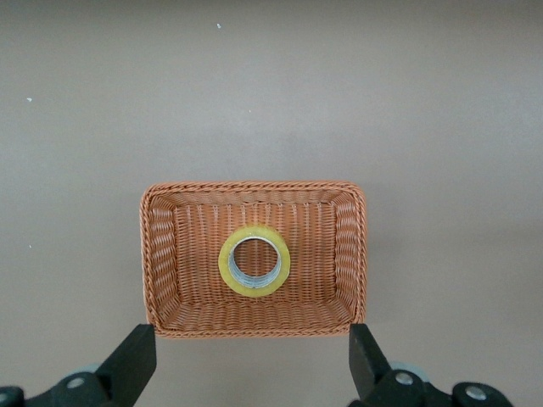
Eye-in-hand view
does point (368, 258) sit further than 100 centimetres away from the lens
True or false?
False

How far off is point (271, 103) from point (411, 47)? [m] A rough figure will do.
0.25

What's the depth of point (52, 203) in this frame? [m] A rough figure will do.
0.55

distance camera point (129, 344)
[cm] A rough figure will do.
13

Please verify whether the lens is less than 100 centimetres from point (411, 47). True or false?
True

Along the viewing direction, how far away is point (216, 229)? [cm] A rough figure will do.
56

